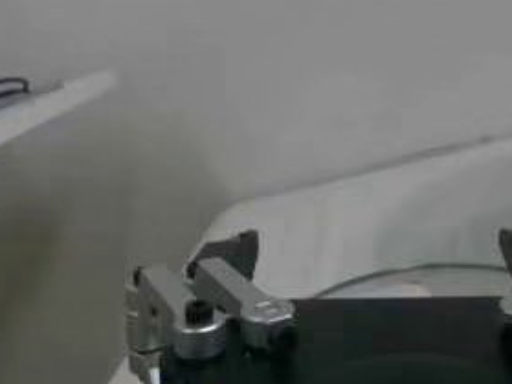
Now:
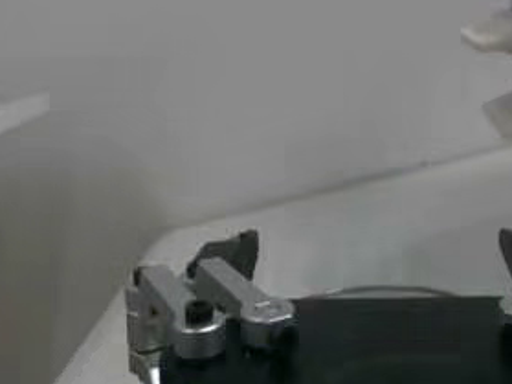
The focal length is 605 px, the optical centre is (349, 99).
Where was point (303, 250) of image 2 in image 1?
[365, 226]
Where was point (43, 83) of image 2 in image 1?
[107, 61]
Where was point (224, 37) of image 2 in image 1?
[283, 12]
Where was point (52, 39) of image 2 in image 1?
[114, 17]
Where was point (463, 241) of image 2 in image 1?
out of view
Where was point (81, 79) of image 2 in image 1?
[143, 56]
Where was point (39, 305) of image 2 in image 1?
[108, 276]
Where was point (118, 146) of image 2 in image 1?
[180, 121]
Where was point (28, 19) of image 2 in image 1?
out of view
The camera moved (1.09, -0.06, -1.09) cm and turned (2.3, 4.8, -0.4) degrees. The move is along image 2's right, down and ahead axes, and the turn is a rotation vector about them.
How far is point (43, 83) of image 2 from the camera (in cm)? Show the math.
Same point in image 1: (107, 61)
Lens distortion: small
With the camera's turn undone = (107, 61) rotated by (-2.3, -4.8, 0.4) degrees = (47, 82)
Parallax in x = 47 - 43 = 4 px, too small to triangulate
Depth by eye ≈ 73.6 cm
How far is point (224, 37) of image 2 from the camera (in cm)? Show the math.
Same point in image 1: (283, 12)
Lens distortion: small
With the camera's turn undone = (283, 12) rotated by (-2.3, -4.8, 0.4) degrees = (232, 35)
Parallax in x = 232 - 224 = 8 px, too small to triangulate
Depth by eye ≈ 72.4 cm
